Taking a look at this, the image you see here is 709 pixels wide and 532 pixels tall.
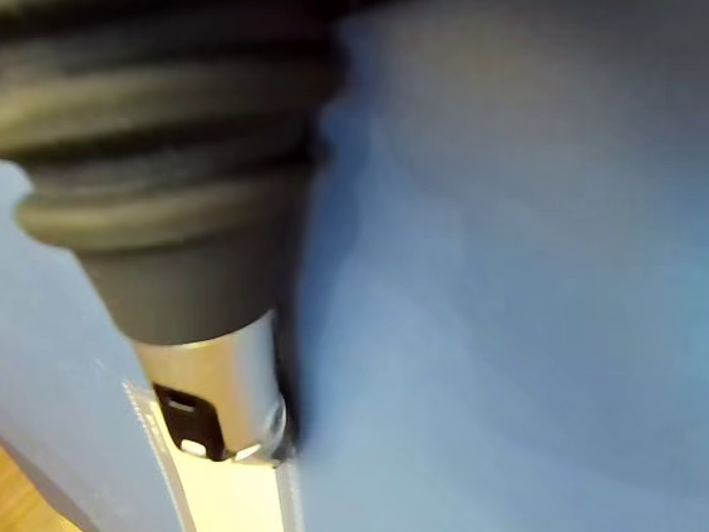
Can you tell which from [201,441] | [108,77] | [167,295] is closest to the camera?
[108,77]

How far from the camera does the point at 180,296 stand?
6.7 centimetres

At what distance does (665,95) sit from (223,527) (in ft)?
0.622

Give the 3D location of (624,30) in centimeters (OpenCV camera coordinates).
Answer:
(5.0, -4.3, 7.2)

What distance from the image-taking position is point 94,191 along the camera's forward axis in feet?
0.179

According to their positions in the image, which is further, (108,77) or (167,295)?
(167,295)

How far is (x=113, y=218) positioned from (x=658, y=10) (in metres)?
0.099

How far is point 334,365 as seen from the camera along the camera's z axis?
133mm

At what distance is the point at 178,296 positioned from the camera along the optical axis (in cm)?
6.7

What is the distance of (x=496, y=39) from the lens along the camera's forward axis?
0.263ft

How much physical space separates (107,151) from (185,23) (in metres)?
0.020

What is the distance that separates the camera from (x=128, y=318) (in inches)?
2.81

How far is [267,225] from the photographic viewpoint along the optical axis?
0.210ft

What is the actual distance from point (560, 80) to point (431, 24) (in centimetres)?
2.9

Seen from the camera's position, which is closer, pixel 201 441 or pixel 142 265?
pixel 142 265

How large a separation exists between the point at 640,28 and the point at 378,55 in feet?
0.158

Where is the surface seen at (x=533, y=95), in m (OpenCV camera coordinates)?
(0.038, -0.036, 0.082)

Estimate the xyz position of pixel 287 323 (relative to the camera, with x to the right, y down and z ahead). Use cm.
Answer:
(-2.4, 2.1, 13.4)

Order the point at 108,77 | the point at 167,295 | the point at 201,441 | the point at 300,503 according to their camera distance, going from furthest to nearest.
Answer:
1. the point at 300,503
2. the point at 201,441
3. the point at 167,295
4. the point at 108,77

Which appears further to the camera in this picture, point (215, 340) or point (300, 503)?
point (300, 503)

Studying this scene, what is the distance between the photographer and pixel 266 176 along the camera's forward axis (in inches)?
2.34

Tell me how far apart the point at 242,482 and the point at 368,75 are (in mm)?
132

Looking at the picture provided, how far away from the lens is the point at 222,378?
0.279 feet
